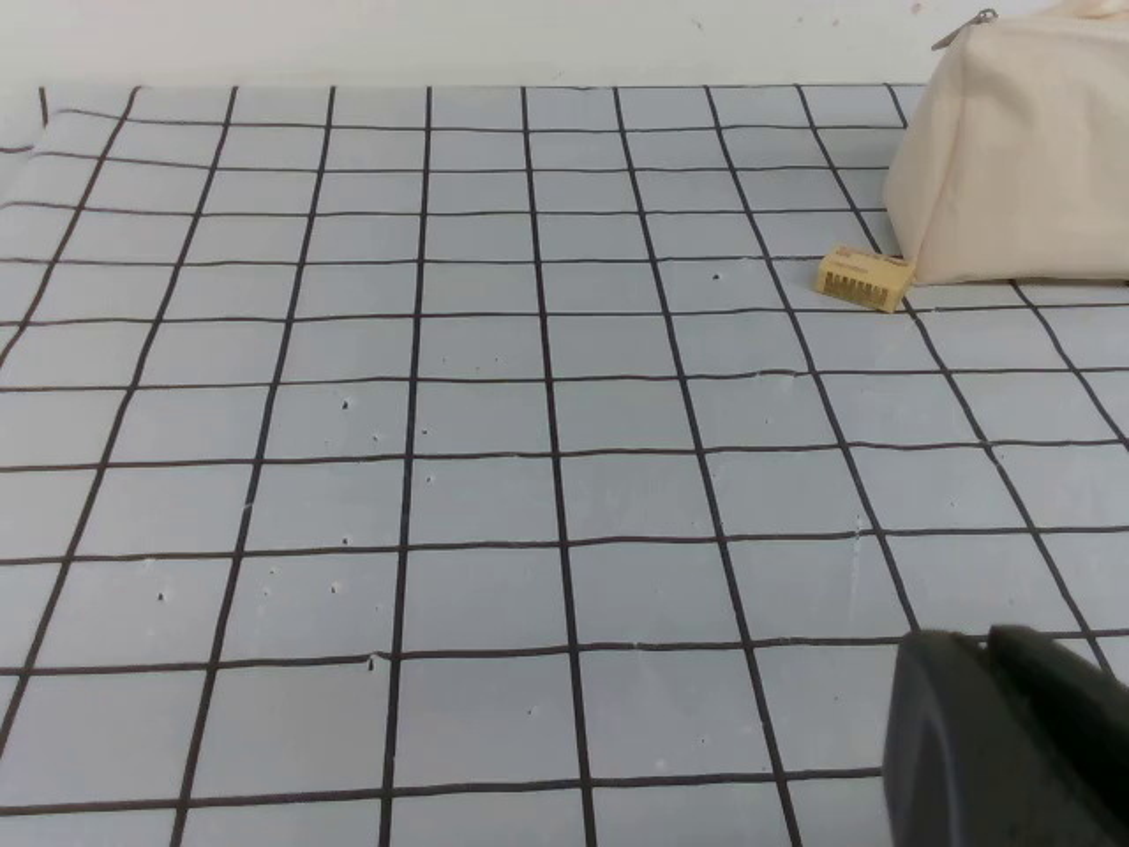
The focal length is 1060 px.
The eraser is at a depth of 0.434 m.
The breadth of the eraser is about 0.023 m.
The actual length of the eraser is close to 0.036 m.
